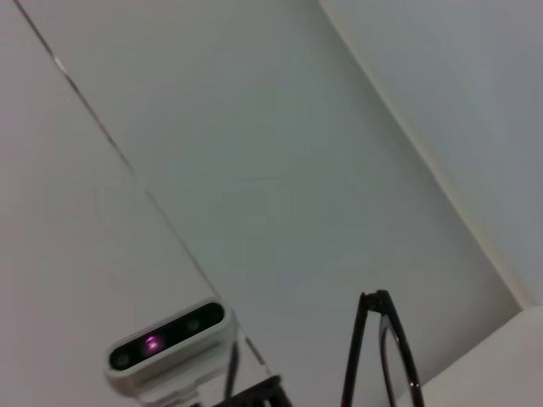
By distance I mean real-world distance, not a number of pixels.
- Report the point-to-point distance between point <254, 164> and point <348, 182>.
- 136 mm
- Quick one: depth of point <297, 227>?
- 708 mm
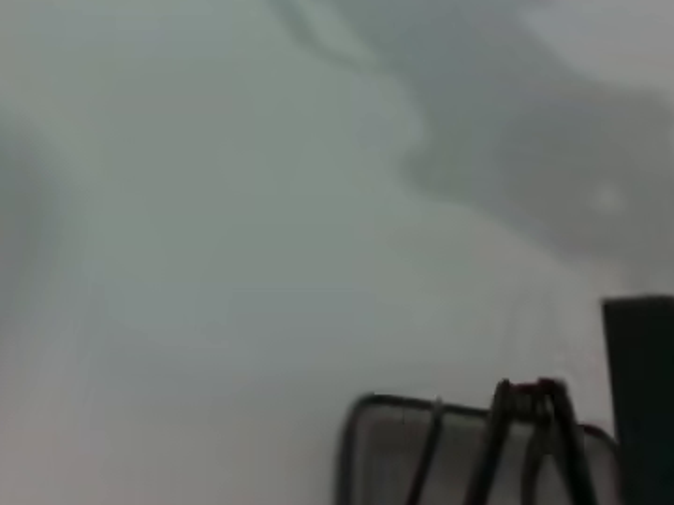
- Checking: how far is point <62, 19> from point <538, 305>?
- 175 mm
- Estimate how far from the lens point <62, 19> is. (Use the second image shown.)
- 361 mm
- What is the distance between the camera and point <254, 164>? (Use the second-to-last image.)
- 698 mm
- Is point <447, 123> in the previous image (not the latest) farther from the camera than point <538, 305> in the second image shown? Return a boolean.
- true
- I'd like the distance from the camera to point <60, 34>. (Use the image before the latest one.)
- 655 mm
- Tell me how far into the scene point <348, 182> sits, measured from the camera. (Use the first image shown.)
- 722 mm
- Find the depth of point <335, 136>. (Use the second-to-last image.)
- 719 mm
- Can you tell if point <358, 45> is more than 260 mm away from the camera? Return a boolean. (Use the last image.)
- true
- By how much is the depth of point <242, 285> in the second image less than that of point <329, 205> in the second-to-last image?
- 389 mm
